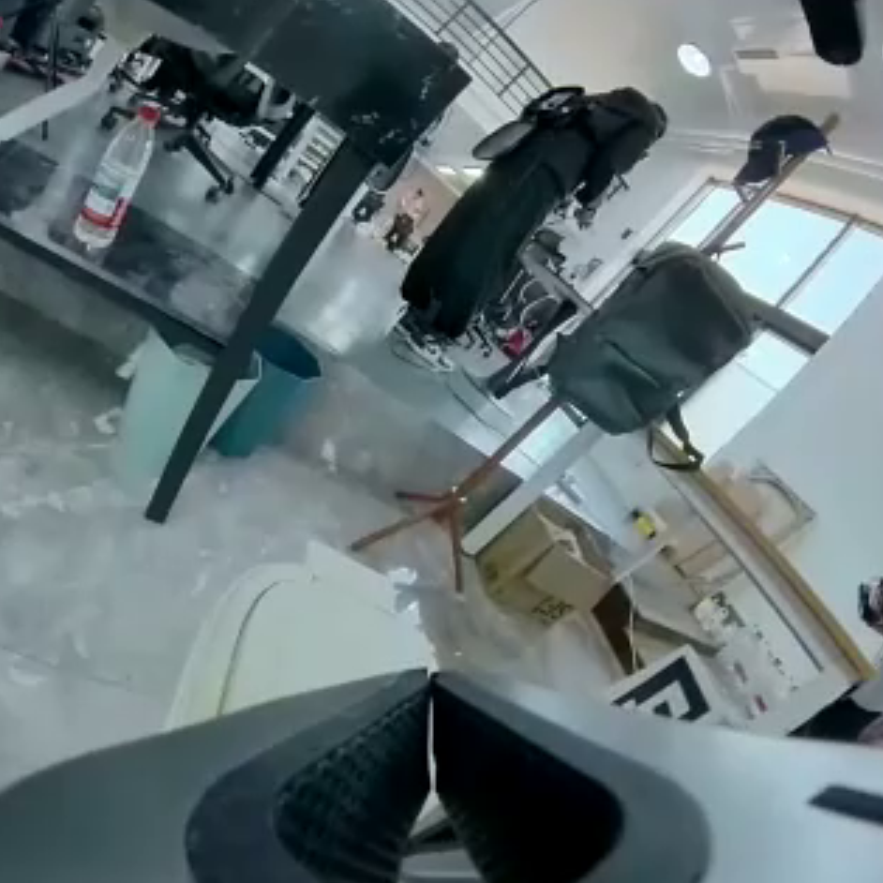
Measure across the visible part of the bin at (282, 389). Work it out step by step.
Real span ≈ 32.7 cm
Edge pixels: (241, 456), (299, 341)
Span in pixels = √((299 − 241)² + (456 − 341)²) = 129 px
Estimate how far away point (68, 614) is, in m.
0.497
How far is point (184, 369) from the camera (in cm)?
63.6
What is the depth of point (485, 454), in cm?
144.7
